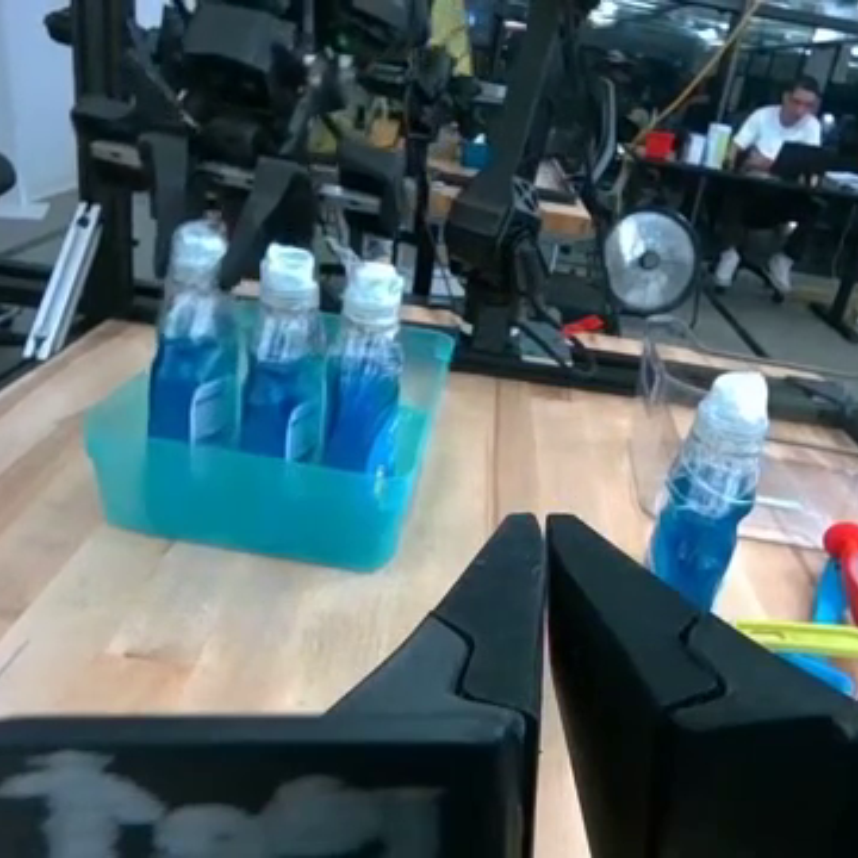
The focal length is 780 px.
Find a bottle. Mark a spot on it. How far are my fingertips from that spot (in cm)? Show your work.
Where the fingertips would meet: at (561, 561), depth ~ 10.9 cm
Bottle: at (713, 475), depth ~ 33.3 cm
Ahead = object depth - fingertip depth = 33.3 - 10.9 = 22.4 cm
Right of the fingertips ~ 8.7 cm
Down from the fingertips ~ 0.2 cm
Straight-line distance = sqrt(ahead**2 + right**2 + down**2) = sqrt(22.4**2 + 8.7**2 + 0.2**2) = 24.0 cm
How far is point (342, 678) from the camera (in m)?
0.374
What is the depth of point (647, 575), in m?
0.086
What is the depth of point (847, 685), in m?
0.385
